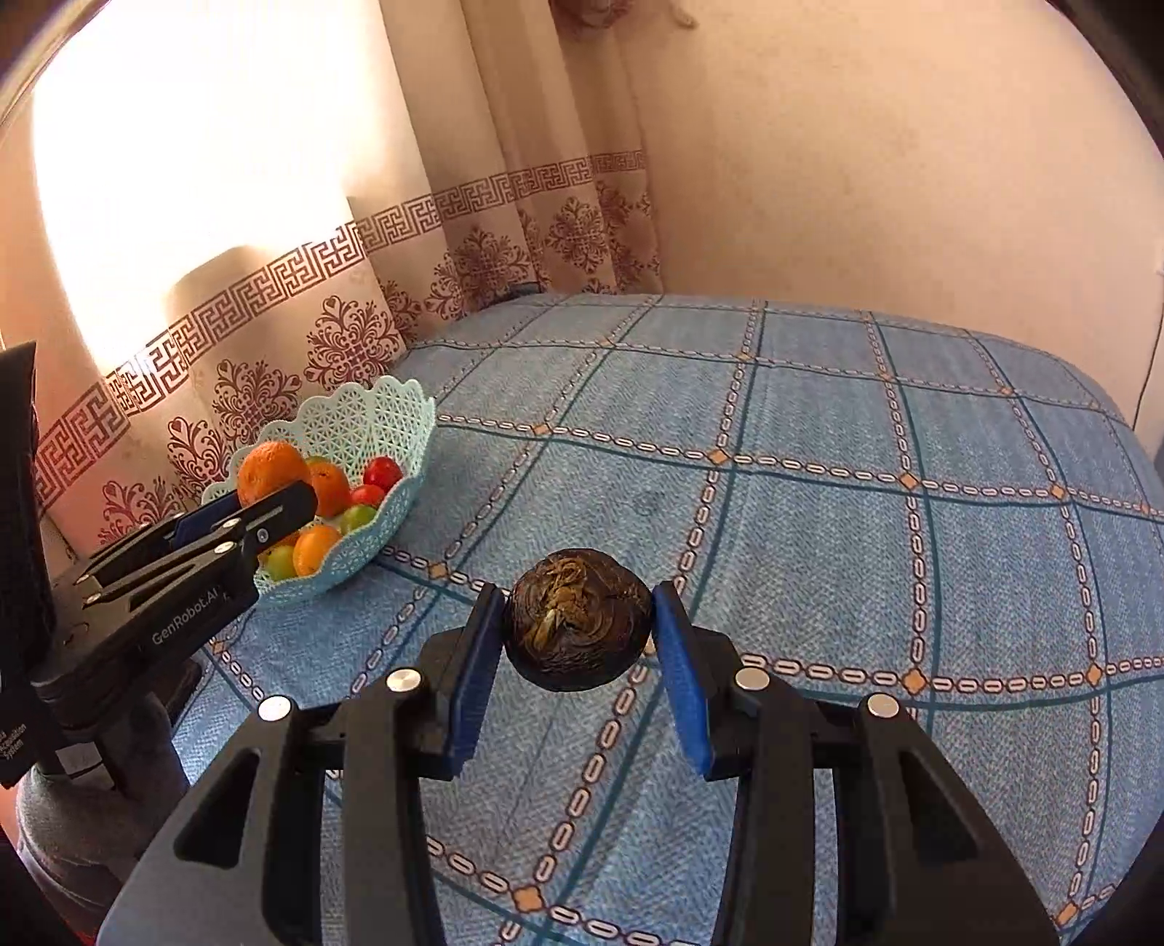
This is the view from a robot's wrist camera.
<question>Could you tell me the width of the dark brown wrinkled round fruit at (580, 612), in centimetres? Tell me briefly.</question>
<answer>roughly 3.8cm</answer>
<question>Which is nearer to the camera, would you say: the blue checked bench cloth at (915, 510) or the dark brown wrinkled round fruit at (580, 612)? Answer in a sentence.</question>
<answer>The dark brown wrinkled round fruit is nearer.</answer>
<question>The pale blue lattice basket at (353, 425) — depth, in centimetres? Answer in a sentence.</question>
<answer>It's about 34.4cm away.</answer>
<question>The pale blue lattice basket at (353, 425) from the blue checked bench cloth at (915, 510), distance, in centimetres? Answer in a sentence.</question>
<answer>It comes to 41.4cm.</answer>
